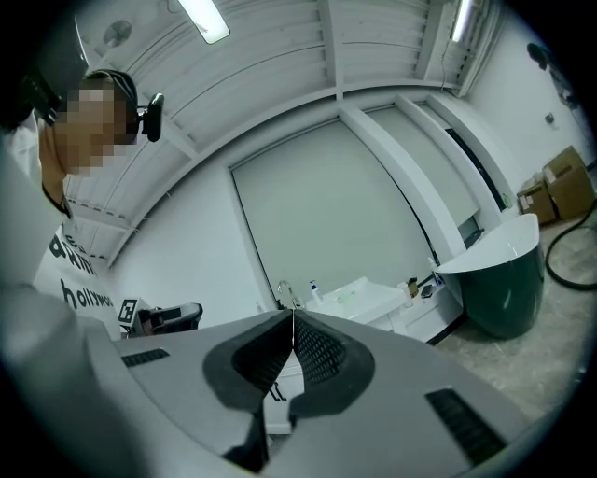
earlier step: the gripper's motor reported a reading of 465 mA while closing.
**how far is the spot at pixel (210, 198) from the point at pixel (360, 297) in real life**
About 158.1 centimetres.

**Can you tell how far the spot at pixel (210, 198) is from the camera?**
Around 131.7 centimetres.

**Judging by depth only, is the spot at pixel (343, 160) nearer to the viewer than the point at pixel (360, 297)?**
no

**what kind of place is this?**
an indoor room with white walls

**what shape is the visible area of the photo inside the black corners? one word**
round

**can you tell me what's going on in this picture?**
a fisheye view past a gripper's dark jaws shows a person wearing head gear in a white room with a sink, a dark green bin-like container and some cardboard boxes.

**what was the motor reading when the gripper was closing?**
465 mA

